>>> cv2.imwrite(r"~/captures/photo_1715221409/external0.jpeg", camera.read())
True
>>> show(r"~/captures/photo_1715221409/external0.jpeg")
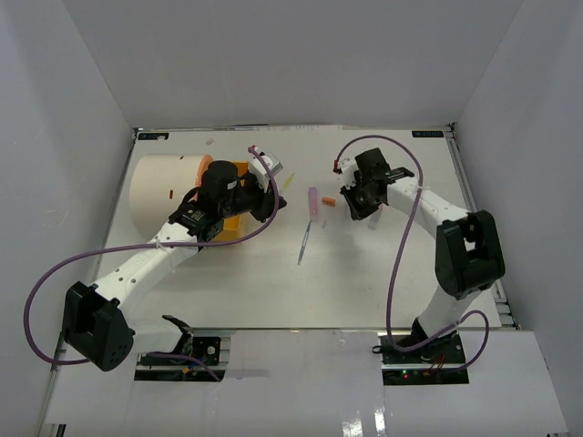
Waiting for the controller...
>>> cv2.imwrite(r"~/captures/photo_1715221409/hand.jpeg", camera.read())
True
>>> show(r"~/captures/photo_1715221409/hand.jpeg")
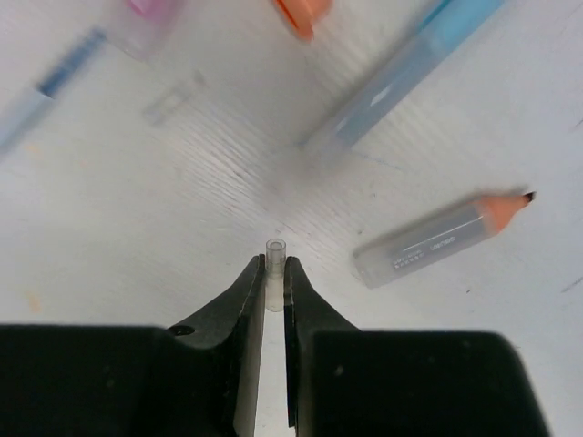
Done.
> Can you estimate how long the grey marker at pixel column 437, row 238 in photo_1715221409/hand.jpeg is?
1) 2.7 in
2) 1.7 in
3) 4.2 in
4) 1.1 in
3
